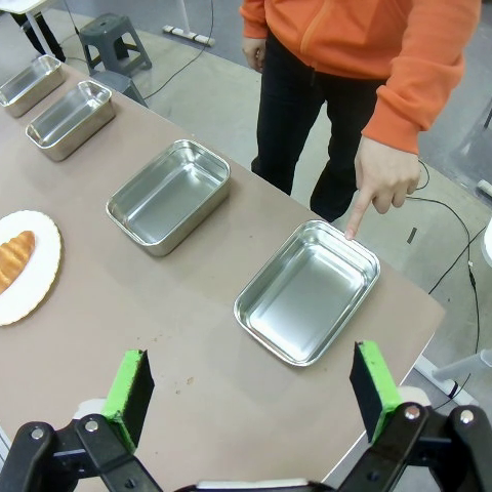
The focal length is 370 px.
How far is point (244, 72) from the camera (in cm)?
207.5
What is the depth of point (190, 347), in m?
0.498
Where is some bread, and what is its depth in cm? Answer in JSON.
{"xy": [9, 258], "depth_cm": 55.9}
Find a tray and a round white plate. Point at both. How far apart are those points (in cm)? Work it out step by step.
Tray: at (298, 302), depth ≈ 51.2 cm
Round white plate: at (30, 287), depth ≈ 55.6 cm
Offset across the image ≈ 43.1 cm
Depth offset = 55.6 − 51.2 = 4.4 cm
Total distance = √(offset across the image² + depth offset²) = √(43.1² + 4.4²) = 43.3 cm
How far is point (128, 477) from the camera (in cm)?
8.0
